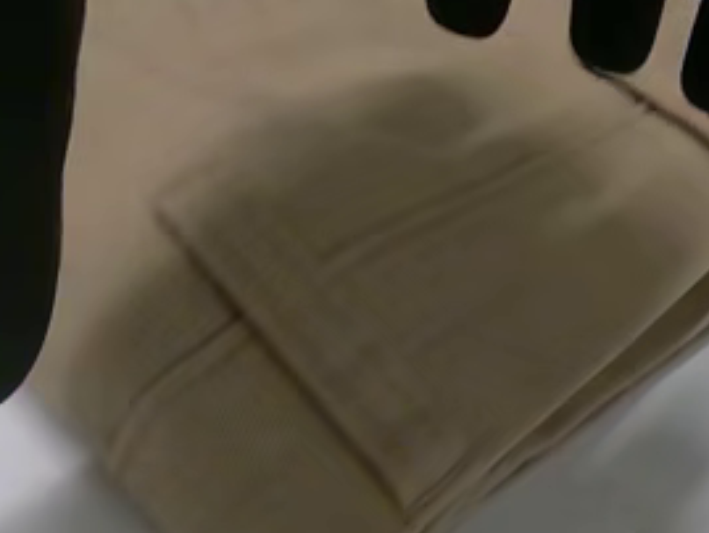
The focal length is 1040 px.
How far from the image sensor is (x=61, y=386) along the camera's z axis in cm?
17.5

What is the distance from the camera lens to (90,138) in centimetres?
22.3

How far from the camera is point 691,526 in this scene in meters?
0.19

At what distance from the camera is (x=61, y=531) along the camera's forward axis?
15.5 cm

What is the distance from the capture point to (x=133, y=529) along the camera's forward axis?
0.16m

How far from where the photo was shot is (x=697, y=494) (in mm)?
197

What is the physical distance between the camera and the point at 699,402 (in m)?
0.22
